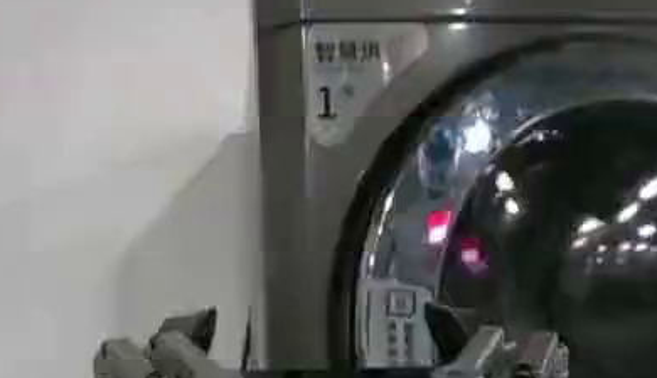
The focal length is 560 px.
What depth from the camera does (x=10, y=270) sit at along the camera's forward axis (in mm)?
1141

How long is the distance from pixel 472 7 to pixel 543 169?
0.188 meters

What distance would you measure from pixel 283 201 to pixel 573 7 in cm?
35.9

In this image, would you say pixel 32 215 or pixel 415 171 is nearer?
pixel 415 171

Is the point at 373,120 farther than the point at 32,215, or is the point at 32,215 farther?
the point at 32,215

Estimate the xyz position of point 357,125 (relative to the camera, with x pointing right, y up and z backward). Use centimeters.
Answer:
(2.8, 6.1, -54.1)

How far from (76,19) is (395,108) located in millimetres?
1025

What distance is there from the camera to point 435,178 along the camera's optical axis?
1.760 ft

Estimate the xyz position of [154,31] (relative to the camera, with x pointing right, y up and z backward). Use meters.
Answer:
(-0.412, 0.371, -1.292)

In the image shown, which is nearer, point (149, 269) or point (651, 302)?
point (651, 302)

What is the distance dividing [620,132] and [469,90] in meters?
0.181

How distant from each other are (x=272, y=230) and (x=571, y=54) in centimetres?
34.9

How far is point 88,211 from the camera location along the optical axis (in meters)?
1.190

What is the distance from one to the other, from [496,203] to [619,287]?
184 mm

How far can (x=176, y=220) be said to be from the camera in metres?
1.217

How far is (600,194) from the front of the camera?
2.085ft

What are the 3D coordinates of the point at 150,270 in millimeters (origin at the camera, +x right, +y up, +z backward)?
(-386, -177, -1186)

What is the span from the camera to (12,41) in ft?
4.062

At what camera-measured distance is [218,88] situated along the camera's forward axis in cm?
128.9

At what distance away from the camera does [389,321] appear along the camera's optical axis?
51.0 cm

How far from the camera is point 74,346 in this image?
1.130 metres
